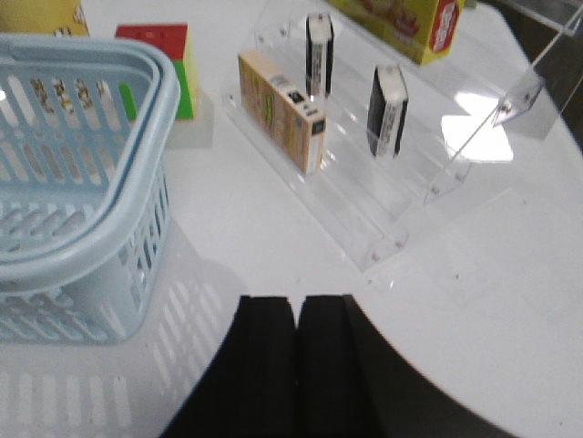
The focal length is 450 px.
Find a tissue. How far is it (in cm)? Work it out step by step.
Position in the image: (387, 109)
Endpoints: (380, 154), (394, 65)
Span in the image = √((394 - 380)² + (154 - 65)²) = 90 px
True span ≈ 8.3 cm
Distance = focal length × true span / span in the image = 450 × 8.3 / 90 = 41.5 cm
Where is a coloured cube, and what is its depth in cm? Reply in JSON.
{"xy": [176, 44], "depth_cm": 54.3}
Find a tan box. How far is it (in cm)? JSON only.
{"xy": [283, 113], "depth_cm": 50.5}
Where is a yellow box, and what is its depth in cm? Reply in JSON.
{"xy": [410, 22], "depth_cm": 41.8}
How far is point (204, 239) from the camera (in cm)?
47.3
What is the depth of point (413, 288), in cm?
44.4
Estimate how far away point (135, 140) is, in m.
0.297
